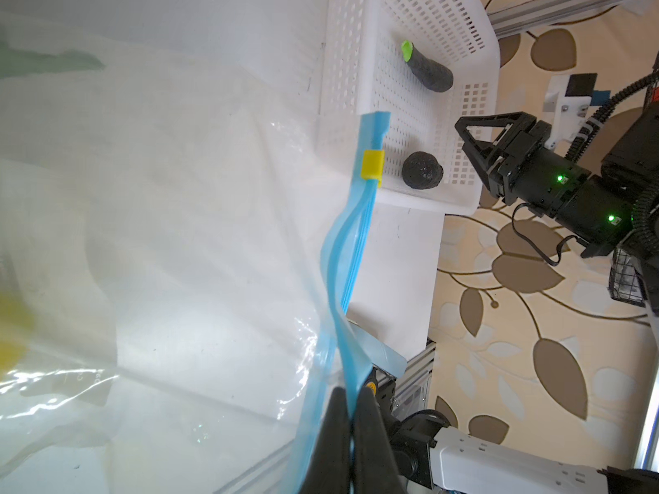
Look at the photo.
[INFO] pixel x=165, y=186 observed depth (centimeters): 23.6
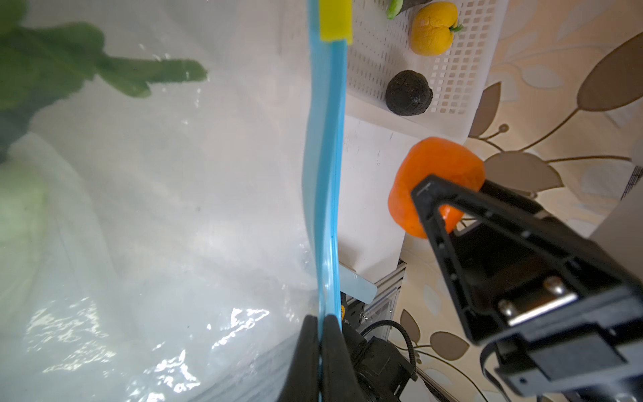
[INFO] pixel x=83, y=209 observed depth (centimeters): 15.7
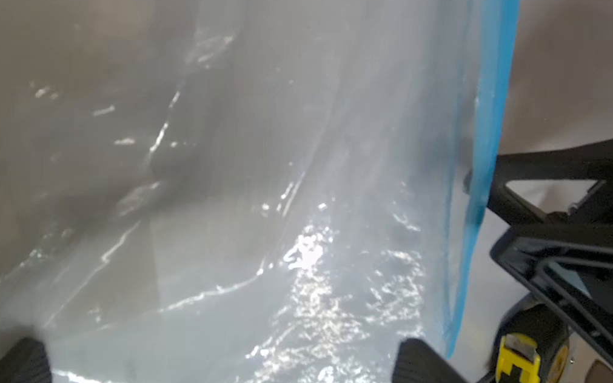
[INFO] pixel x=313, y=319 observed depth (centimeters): 17.5
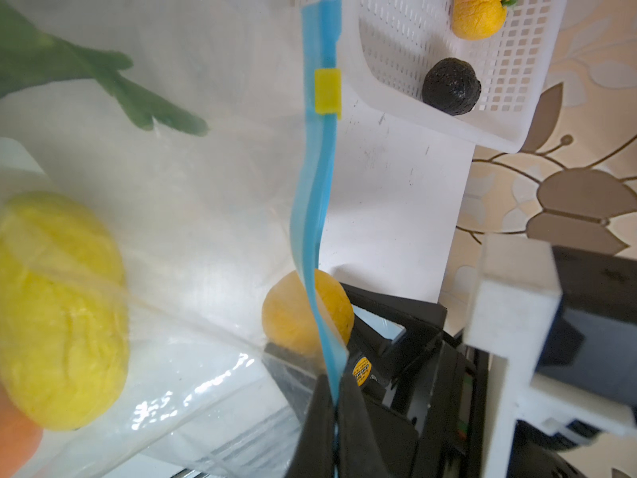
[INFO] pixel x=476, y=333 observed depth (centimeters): 8.1
